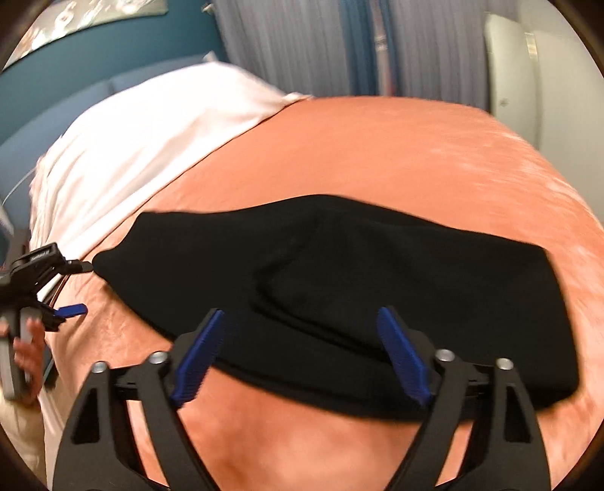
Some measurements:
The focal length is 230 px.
<question>0.6 m — is the spot at pixel 447,71 closer than that to the camera?
[A] No [B] Yes</question>
<answer>A</answer>
<question>0.07 m — is the spot at pixel 221,397 closer than that to the camera?
[A] Yes [B] No</question>
<answer>B</answer>
<question>0.06 m — is the spot at pixel 301,439 closer than that to the camera?
[A] No [B] Yes</question>
<answer>A</answer>
<question>0.2 m — is the spot at pixel 217,325 closer than that to the camera?
[A] Yes [B] No</question>
<answer>A</answer>
